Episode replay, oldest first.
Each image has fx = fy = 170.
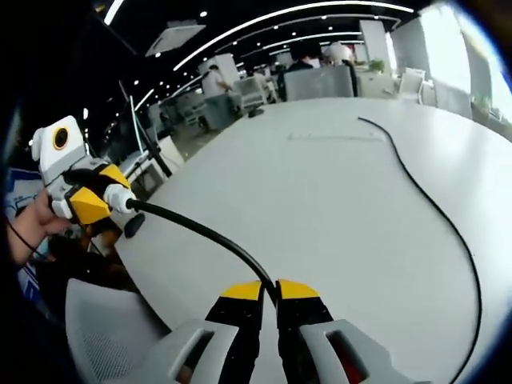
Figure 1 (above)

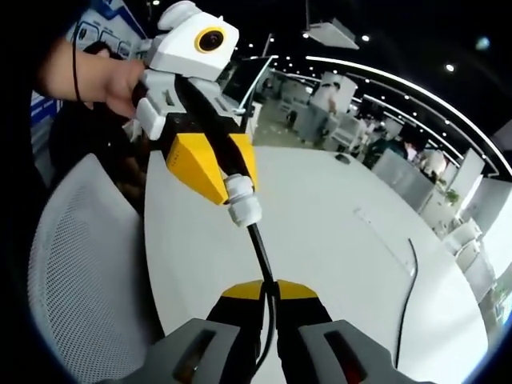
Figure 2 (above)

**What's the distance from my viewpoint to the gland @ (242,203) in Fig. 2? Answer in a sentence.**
The camera sees the gland @ (242,203) in Fig. 2 at a depth of 4 inches.

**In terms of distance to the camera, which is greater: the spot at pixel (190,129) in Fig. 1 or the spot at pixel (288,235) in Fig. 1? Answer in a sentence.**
Seen from the camera, of the spot at pixel (190,129) in Fig. 1 and the spot at pixel (288,235) in Fig. 1 the further one is the spot at pixel (190,129) in Fig. 1.

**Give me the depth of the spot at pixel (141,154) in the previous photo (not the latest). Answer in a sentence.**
Along the camera's viewing axis, the spot at pixel (141,154) in the previous photo (not the latest) is 20 inches out.

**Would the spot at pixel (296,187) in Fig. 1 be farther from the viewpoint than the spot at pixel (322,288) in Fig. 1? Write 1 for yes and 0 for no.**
1

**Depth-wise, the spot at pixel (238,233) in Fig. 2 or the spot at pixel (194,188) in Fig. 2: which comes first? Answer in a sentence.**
From the camera's viewpoint, the closer of the spot at pixel (238,233) in Fig. 2 and the spot at pixel (194,188) in Fig. 2 is the spot at pixel (194,188) in Fig. 2.

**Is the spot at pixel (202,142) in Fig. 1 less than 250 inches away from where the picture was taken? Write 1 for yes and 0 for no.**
1

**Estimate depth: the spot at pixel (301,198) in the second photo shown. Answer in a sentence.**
The scene depth at the spot at pixel (301,198) in the second photo shown is 19 inches.

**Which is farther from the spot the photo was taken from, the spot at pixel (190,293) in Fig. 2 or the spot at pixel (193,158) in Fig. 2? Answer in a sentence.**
Comparing how far the spot at pixel (190,293) in Fig. 2 and the spot at pixel (193,158) in Fig. 2 are from the camera, the farther is the spot at pixel (190,293) in Fig. 2.

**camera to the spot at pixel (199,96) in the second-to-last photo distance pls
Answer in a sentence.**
The spot at pixel (199,96) in the second-to-last photo has a depth from the camera of 159 inches.

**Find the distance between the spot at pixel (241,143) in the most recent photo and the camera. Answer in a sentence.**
The range from the camera to the spot at pixel (241,143) in the most recent photo is 5 inches.

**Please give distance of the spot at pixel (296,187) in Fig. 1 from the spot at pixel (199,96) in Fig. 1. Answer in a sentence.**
A string stretched from the spot at pixel (296,187) in Fig. 1 to the spot at pixel (199,96) in Fig. 1 would measure 201 inches.

